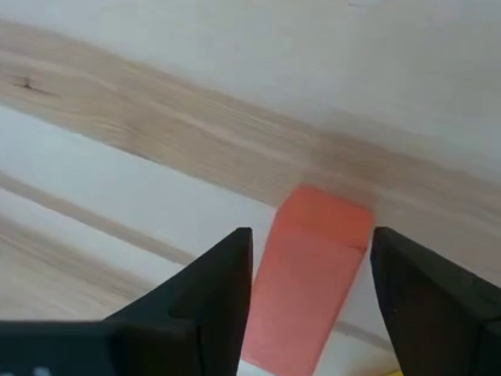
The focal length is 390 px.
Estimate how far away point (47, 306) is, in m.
0.206
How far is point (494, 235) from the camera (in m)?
0.135
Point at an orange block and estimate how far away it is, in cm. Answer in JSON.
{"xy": [317, 240], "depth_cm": 11.4}
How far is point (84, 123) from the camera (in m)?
0.157
